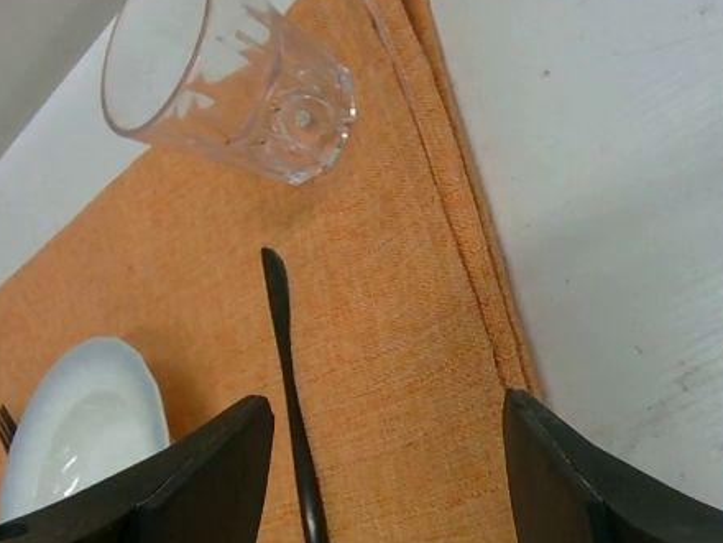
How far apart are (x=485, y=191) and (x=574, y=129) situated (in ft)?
0.135

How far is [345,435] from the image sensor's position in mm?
269

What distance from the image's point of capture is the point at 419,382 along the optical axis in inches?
9.81

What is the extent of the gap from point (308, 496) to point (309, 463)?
0.014 meters

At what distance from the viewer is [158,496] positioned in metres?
0.087

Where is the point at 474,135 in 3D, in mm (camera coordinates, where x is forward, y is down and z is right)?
(273, -56, 47)

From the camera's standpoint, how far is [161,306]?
0.390 meters

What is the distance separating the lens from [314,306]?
30.1 centimetres

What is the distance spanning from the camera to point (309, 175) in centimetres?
32.3

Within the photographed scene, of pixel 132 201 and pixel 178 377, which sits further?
pixel 132 201

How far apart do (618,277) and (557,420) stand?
0.113 metres

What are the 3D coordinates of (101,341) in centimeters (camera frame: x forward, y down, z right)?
(35.7, 3.8, -14.0)

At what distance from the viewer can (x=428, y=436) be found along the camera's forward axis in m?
0.240

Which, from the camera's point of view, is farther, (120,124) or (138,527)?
(120,124)

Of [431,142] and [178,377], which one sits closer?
[431,142]

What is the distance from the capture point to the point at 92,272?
1.501 feet

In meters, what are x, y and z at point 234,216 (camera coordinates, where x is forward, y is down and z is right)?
(0.364, -0.030, -0.069)

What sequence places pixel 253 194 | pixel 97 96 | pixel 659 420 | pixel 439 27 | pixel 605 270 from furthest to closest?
pixel 97 96
pixel 253 194
pixel 439 27
pixel 605 270
pixel 659 420

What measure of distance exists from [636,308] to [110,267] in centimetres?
34.8

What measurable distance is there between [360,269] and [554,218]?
9.0cm

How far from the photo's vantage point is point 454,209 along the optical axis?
10.06 inches

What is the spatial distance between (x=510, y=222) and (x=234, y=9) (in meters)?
0.134

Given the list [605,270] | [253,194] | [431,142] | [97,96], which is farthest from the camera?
[97,96]
